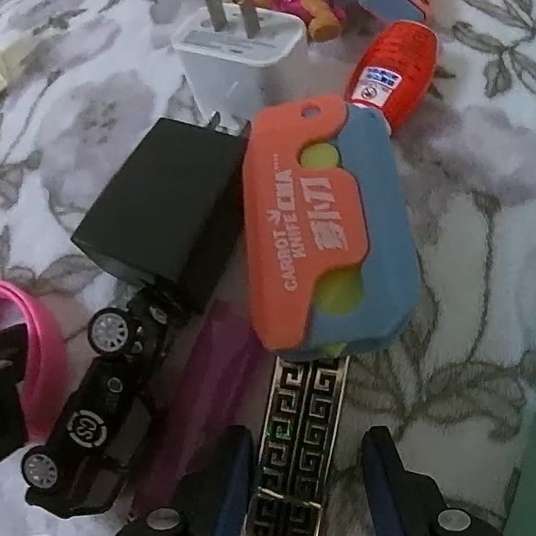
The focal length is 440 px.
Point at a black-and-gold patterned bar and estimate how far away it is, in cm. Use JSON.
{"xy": [296, 448], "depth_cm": 11.4}
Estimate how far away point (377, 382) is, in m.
0.129
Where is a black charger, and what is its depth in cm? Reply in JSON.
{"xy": [162, 208], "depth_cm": 11.5}
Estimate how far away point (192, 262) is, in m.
0.114
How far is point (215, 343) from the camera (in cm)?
13.1
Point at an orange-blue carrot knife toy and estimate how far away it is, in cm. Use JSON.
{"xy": [325, 229], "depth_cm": 9.8}
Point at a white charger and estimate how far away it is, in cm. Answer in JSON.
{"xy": [236, 53], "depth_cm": 11.3}
